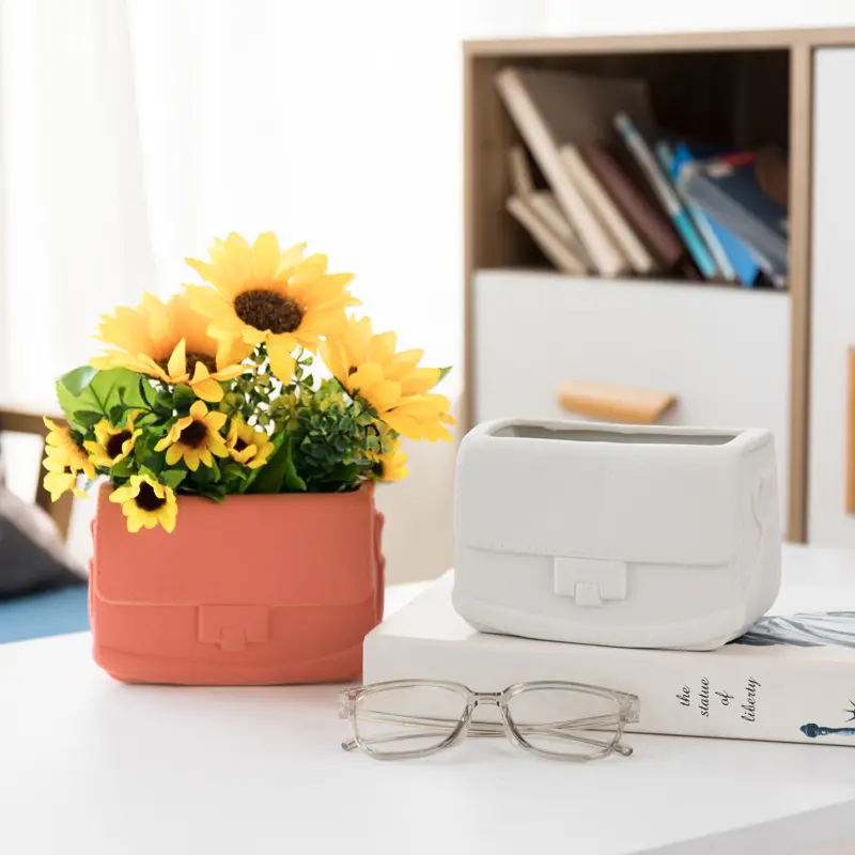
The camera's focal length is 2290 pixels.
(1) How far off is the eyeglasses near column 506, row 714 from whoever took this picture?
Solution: 107.9 cm.
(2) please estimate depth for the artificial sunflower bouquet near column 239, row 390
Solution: 115.1 cm.
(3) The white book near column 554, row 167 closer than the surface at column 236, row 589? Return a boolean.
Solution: False
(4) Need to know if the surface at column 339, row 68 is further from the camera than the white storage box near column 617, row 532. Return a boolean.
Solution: True
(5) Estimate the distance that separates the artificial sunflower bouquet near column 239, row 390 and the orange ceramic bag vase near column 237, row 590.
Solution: 10.3 cm.
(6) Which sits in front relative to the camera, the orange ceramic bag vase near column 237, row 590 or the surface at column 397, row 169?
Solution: The orange ceramic bag vase near column 237, row 590.
